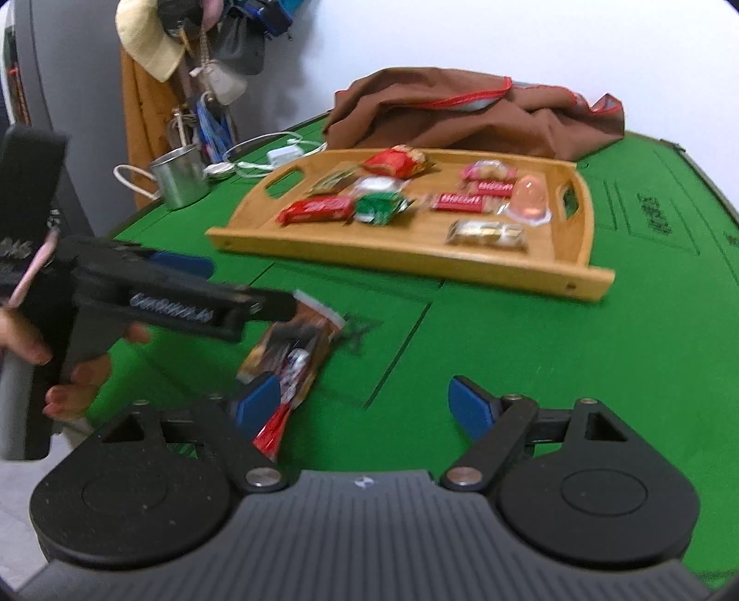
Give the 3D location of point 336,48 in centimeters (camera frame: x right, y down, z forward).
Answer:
(-8.0, -73.4, 83.6)

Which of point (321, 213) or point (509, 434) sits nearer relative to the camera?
point (509, 434)

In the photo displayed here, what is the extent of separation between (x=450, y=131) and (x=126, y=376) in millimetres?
457

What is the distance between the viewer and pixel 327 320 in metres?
0.217

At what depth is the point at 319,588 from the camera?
32 millimetres

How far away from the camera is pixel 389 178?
14.32 inches

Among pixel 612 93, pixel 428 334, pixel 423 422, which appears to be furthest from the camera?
pixel 612 93

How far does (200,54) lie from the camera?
644 millimetres

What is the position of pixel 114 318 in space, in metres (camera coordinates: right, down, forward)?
(-0.103, 0.010, 0.115)

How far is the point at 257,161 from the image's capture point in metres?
0.632

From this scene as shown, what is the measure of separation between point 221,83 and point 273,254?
67.9 centimetres

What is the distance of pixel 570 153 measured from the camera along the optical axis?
0.407 m

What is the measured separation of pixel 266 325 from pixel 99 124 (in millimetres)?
1270

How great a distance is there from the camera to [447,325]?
22.6 centimetres

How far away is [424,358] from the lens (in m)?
0.207

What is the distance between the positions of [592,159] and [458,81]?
0.251 meters

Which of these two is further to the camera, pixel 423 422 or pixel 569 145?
pixel 569 145

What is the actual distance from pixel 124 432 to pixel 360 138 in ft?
1.606

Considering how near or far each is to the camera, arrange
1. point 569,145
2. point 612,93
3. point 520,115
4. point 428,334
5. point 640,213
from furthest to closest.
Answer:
point 612,93 > point 569,145 > point 520,115 > point 640,213 > point 428,334

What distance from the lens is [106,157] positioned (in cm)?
94.8

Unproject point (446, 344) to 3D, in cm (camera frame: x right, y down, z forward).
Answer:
(5.2, 3.1, 21.3)

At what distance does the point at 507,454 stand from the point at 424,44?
965 mm

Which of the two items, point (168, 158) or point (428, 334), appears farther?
point (168, 158)
